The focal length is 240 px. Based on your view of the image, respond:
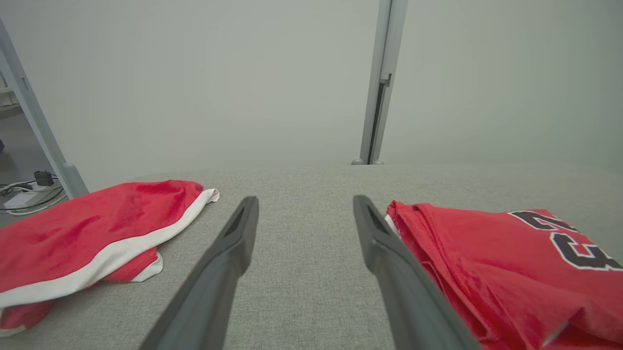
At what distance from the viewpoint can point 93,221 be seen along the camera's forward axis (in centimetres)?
25.9

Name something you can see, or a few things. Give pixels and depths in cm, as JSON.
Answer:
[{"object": "garment", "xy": [496, 272], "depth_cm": 19.0}]

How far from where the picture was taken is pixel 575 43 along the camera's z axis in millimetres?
628

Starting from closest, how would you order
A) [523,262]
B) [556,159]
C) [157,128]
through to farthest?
[523,262]
[157,128]
[556,159]

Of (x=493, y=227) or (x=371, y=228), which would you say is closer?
(x=371, y=228)

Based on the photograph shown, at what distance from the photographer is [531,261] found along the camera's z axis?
0.207 metres

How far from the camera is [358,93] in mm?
702

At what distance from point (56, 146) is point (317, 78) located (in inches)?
33.85

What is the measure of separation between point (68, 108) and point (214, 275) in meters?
0.957

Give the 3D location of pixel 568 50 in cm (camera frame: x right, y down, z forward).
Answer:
(73.5, -38.8, 63.8)

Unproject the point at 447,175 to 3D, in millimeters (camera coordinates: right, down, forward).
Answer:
(245, -18, 430)

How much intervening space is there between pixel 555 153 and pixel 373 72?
718 mm

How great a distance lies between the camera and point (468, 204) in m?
0.341

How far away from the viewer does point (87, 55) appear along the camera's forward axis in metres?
0.611

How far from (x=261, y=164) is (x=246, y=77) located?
270 millimetres

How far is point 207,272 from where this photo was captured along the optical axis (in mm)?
68

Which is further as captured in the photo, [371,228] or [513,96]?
[513,96]

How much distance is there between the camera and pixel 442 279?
187 mm
